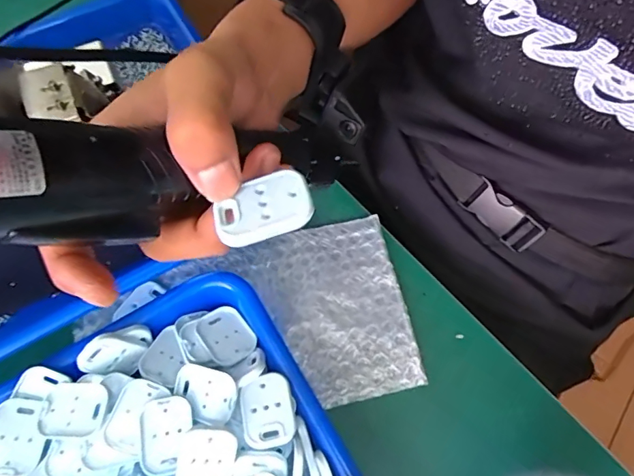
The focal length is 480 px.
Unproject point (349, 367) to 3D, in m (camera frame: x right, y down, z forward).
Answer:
(0.021, 0.085, 0.312)

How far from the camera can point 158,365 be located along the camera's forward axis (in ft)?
0.962

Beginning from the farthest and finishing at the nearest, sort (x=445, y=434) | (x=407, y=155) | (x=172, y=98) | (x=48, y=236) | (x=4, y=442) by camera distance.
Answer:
(x=407, y=155) → (x=445, y=434) → (x=4, y=442) → (x=172, y=98) → (x=48, y=236)

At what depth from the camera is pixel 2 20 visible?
438 millimetres

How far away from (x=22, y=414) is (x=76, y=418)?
0.108 feet

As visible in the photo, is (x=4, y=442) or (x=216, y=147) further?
(x=4, y=442)

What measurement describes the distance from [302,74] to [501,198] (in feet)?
0.521

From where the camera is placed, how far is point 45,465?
0.868 feet

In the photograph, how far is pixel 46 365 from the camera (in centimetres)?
28.4

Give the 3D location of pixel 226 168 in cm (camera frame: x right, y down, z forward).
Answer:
(-3.6, -2.8, 18.8)

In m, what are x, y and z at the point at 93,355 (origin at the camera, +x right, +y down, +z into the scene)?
(-0.132, 0.069, 0.281)

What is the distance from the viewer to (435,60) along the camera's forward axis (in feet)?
1.142

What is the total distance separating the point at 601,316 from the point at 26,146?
0.385m

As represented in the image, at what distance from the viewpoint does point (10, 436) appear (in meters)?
0.267

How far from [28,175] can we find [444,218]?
1.020 feet

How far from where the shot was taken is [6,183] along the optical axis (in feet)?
0.465

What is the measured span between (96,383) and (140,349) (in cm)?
3.0

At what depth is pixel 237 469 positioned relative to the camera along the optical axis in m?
0.261

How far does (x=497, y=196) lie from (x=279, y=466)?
22.2cm

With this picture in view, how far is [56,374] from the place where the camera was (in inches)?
11.12

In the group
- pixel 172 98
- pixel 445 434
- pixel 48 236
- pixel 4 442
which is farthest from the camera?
pixel 445 434

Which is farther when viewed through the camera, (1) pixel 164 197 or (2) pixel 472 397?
(2) pixel 472 397

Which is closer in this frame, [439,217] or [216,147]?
[216,147]
